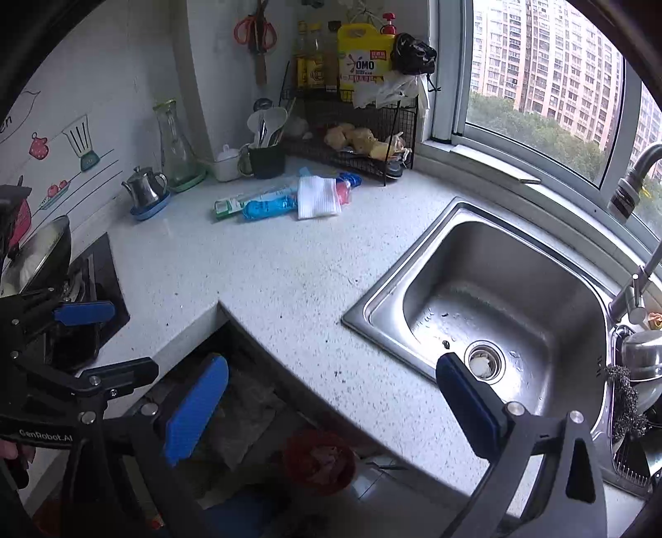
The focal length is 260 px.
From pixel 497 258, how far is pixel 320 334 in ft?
1.325

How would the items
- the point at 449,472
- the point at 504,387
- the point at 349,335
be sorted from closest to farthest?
1. the point at 449,472
2. the point at 349,335
3. the point at 504,387

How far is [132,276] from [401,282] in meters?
0.449

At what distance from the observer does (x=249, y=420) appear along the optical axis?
0.705 meters

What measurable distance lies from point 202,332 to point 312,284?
0.167m

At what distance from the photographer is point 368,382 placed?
0.758ft

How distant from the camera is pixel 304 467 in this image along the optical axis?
2.098 ft

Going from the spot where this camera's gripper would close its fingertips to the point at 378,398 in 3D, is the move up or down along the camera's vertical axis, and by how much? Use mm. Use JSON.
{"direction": "down", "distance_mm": 75}

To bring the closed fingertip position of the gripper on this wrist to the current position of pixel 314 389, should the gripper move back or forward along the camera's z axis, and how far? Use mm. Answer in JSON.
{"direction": "forward", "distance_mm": 99}

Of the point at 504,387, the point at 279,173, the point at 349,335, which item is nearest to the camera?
the point at 349,335

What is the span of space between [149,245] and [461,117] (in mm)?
749

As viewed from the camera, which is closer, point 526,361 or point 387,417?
point 387,417

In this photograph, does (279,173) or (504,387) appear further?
(279,173)

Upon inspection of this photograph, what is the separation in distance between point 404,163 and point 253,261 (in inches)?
15.88

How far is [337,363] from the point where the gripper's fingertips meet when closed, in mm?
126

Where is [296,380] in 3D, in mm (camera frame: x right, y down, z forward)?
(-37, 100, 238)

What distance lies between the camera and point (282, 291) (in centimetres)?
31.2

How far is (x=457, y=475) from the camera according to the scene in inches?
6.17

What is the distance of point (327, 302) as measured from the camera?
298 mm

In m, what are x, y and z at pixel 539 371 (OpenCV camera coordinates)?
(0.439, 0.194, 0.376)

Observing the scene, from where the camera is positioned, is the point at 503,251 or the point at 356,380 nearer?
the point at 356,380

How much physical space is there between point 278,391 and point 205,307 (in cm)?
50.3

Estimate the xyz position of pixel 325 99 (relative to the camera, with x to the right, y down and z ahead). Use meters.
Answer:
(-0.020, -0.445, 0.500)

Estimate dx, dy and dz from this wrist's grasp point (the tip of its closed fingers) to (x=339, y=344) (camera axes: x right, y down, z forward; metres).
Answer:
(0.006, 0.031, 0.132)

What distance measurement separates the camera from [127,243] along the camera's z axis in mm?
414

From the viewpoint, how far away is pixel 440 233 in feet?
1.271

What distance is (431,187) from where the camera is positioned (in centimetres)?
49.4
